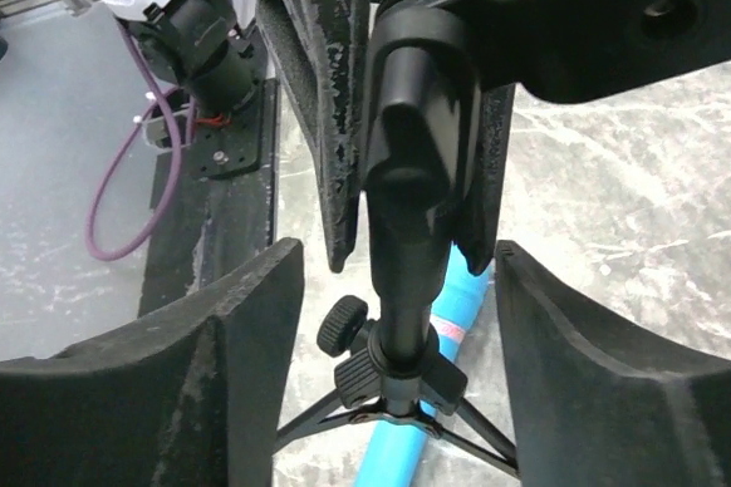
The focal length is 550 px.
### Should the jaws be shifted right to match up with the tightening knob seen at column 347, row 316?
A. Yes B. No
B

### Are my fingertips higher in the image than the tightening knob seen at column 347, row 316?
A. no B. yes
B

